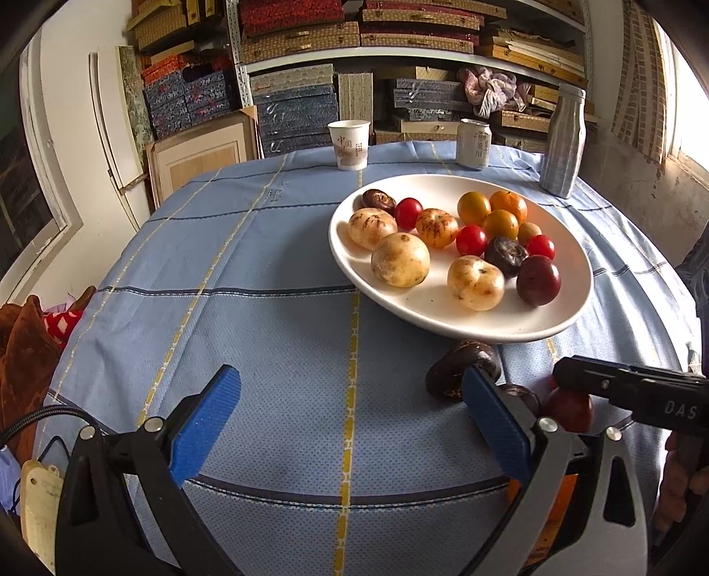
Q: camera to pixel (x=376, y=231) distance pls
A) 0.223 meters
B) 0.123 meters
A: A)
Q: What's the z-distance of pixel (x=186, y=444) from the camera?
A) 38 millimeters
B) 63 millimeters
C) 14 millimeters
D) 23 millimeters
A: B)
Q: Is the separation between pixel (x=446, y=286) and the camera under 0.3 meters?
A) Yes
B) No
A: A)
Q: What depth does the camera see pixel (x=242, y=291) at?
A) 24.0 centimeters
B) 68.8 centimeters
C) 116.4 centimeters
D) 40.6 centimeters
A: A)
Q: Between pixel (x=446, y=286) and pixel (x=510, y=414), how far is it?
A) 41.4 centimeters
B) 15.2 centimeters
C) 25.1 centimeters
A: B)
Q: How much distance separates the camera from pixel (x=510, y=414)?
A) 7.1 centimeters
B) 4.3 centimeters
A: A)
